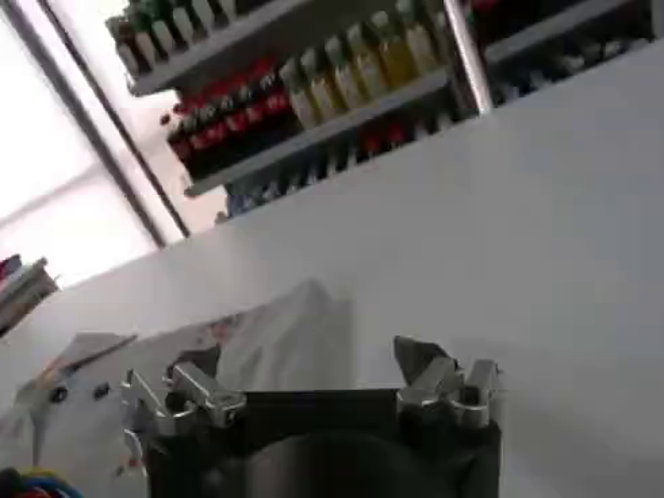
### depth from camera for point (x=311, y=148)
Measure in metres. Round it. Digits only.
1.6

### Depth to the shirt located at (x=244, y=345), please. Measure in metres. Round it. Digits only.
0.3

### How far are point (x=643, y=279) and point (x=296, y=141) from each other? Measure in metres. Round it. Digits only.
1.2

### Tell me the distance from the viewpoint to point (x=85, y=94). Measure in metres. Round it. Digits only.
2.0

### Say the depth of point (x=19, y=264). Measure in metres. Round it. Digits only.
1.3

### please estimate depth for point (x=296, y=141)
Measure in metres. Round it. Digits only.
1.3

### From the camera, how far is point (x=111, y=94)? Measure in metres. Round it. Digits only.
2.0

